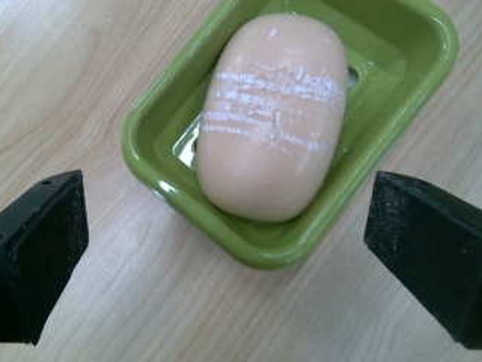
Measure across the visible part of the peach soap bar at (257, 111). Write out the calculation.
True size ~ 5.5 cm
Endpoints: (207, 97), (339, 135)
Size in the image = sqrt((339 - 207)**2 + (135 - 97)**2) = 137 px
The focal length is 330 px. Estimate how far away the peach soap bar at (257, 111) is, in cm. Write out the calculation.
Depth = focal length * true size / size in the image = 330 * 5.5 / 137 = 13.2 cm
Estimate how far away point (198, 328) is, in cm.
15.7
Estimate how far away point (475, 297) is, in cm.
6.4
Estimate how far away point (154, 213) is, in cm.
16.8
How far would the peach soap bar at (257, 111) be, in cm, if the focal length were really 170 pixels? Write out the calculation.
Depth = focal length * true size / size in the image = 170 * 5.5 / 137 = 6.8 cm
